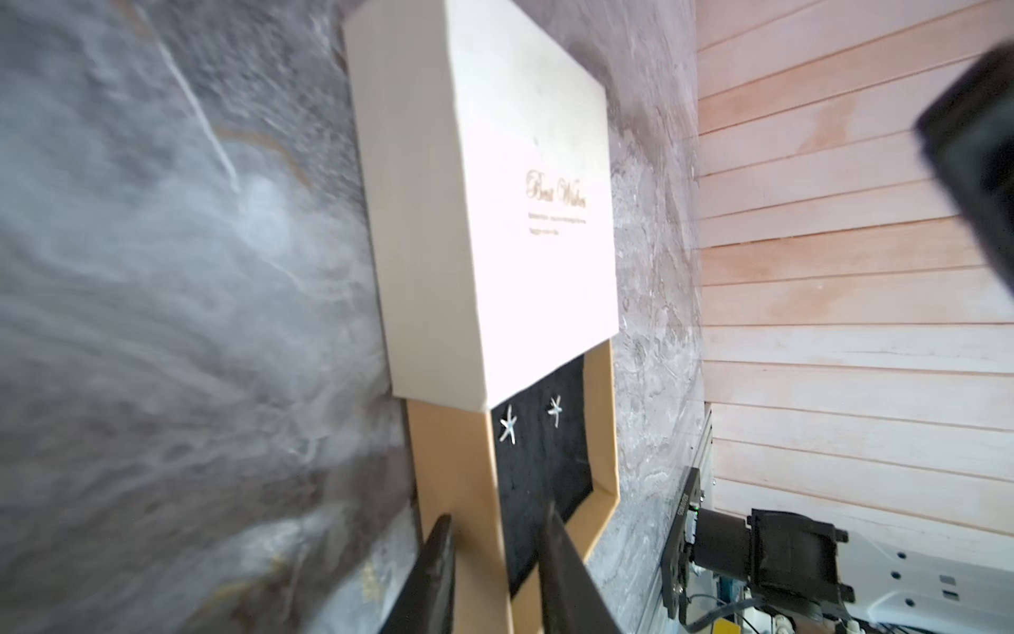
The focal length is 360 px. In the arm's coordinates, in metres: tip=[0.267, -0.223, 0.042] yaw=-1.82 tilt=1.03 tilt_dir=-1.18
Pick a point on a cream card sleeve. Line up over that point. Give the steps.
Cream card sleeve: at (538, 165)
Spot straight below the gripper: (428, 499)
Error right in the picture ~ 0.001 m
Error up in the picture ~ 0.090 m
Picture right, in the arm's axes = (cos(yaw), sin(yaw)) = (cos(-1.82), sin(-1.82)) = (-0.247, -0.969)
Picture up, in the arm's axes = (-sin(yaw), cos(yaw)) = (0.969, -0.247)
Move = error right * picture right + error up * picture up = 0.001 * (-0.247, -0.969) + 0.090 * (0.969, -0.247) = (0.087, -0.023) m
Goal = tip + move = (0.267, -0.223) + (0.087, -0.023) = (0.354, -0.246) m
Length of the move = sqrt(0.087**2 + (-0.023)**2) = 0.090 m
Lined up already (within 0.02 m)? 0.090 >= 0.02, so no
